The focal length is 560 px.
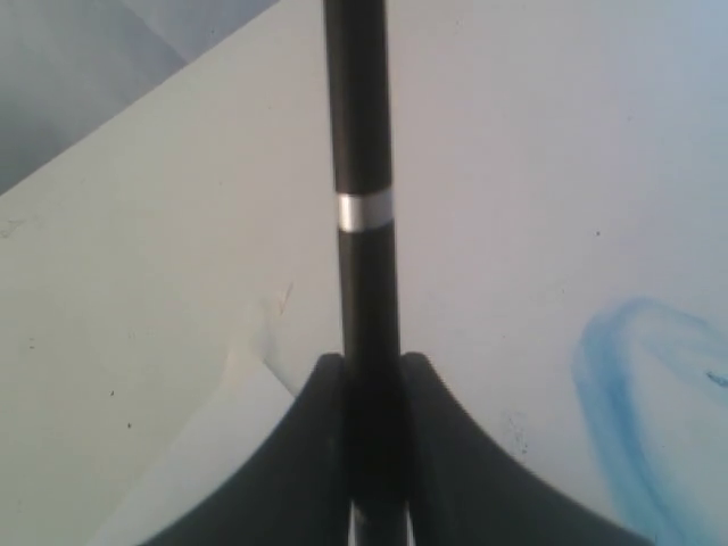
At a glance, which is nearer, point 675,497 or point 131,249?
point 675,497

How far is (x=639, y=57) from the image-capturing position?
10.32 inches

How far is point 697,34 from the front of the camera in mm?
255

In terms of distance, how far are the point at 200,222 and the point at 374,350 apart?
0.257m

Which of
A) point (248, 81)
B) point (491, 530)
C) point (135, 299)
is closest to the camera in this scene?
point (491, 530)

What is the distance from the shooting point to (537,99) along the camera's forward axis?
27.4 centimetres

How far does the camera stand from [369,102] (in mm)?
85

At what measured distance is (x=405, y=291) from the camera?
0.265 meters

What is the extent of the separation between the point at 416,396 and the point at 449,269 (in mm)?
169

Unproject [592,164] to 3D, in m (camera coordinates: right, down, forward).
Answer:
(0.103, -0.038, 0.253)

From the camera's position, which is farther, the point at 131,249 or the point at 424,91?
the point at 131,249

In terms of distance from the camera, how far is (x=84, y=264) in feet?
1.167

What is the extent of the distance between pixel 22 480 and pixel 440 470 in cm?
32.6

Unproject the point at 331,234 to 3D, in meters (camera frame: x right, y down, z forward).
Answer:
(-0.016, -0.007, 0.292)

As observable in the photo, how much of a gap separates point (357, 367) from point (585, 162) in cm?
19.7

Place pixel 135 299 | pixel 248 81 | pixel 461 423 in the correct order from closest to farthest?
pixel 461 423 → pixel 135 299 → pixel 248 81

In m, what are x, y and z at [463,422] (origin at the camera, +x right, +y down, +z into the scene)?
(0.016, 0.027, 0.087)

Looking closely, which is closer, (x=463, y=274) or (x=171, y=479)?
(x=463, y=274)

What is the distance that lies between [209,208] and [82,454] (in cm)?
15.0

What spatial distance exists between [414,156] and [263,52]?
0.139m

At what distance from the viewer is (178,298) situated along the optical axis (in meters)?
0.317

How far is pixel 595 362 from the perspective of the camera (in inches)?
8.80

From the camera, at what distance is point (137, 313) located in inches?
12.79
